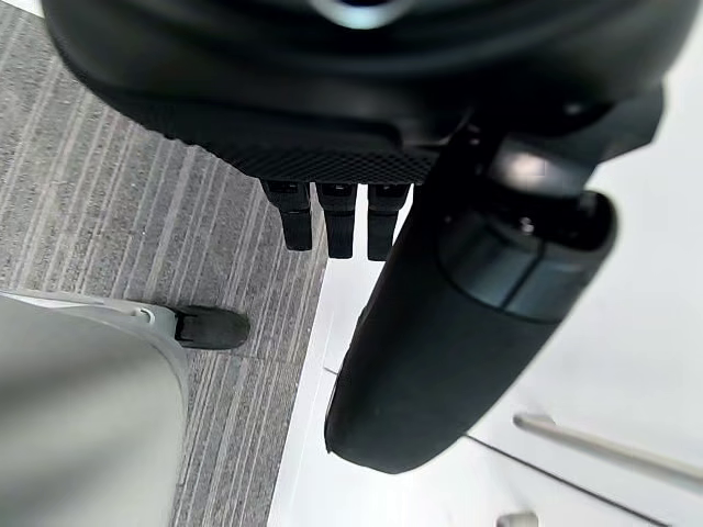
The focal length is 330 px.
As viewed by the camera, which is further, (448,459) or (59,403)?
(448,459)

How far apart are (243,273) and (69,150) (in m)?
0.307

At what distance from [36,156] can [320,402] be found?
1.844 feet

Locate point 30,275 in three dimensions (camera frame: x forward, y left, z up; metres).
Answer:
(0.468, 0.488, 0.005)

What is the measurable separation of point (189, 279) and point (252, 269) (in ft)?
0.329

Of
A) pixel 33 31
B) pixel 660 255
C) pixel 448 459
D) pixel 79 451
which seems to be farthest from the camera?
pixel 33 31

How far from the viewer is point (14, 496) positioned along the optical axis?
2.91 inches

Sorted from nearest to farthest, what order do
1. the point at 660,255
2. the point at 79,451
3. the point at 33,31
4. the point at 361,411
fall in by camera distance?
the point at 361,411, the point at 79,451, the point at 660,255, the point at 33,31

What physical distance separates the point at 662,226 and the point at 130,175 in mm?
647

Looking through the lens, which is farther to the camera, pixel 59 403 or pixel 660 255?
pixel 660 255

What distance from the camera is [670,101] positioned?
0.612 ft

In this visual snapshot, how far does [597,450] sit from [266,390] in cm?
53.2

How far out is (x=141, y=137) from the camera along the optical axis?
52.4 centimetres

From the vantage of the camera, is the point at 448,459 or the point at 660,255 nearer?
the point at 660,255

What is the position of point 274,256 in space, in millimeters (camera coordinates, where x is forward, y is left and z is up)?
(605, 171, 42)

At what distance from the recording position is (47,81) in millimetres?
484

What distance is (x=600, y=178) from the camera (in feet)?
0.695

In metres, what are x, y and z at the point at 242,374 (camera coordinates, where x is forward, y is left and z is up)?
(0.574, 0.218, -0.169)

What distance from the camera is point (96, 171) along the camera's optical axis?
1.638 feet

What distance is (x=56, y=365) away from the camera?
0.341 feet

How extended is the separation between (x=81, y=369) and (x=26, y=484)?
4.0 cm

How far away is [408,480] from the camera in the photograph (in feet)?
0.973

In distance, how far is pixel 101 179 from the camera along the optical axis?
50.2 cm
